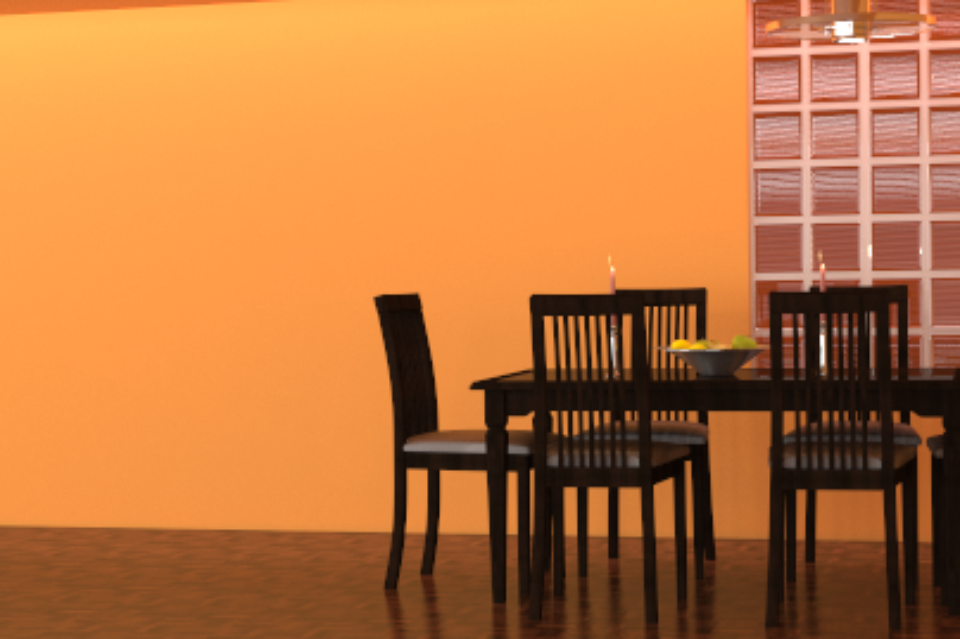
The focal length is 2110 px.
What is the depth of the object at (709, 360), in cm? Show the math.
Opposite edges: (664, 354), (766, 351)
Actual size ≈ 27.1 cm
Apparent size = √((766 − 664)² + (354 − 351)²) = 102 px
Depth = focal length × actual size / apparent size = 2110 × 27.1 / 102 = 560.6 cm
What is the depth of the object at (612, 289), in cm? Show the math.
Opposite edges: (610, 252), (614, 361)
Actual size ≈ 28.9 cm
Apparent size = √((614 − 610)² + (361 − 252)²) = 109 px
Depth = focal length × actual size / apparent size = 2110 × 28.9 / 109 = 559.4 cm
